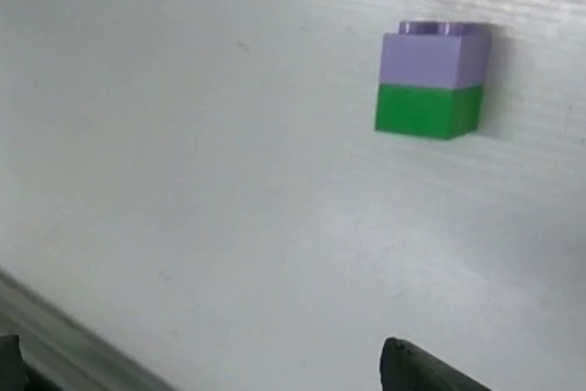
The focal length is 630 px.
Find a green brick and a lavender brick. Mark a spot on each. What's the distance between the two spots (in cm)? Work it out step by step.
Green brick: pixel (428, 112), depth ≈ 24.2 cm
Lavender brick: pixel (431, 53), depth ≈ 23.5 cm
Gap in the image plane ≈ 2.1 cm
Depth gap = 24.2 - 23.5 = 0.7 cm
Total distance = sqrt(gap in the image plane^2 + depth gap^2) = sqrt(2.1^2 + 0.7^2) = 2.2 cm
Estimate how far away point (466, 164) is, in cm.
26.9
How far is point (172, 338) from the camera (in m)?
0.436
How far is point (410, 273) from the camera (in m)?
0.302
